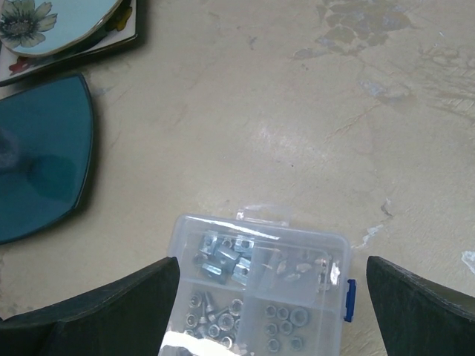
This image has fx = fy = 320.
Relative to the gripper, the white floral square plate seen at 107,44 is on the left.
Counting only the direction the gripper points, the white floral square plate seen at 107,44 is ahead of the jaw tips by 12.0 in.
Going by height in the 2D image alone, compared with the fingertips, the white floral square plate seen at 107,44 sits higher.
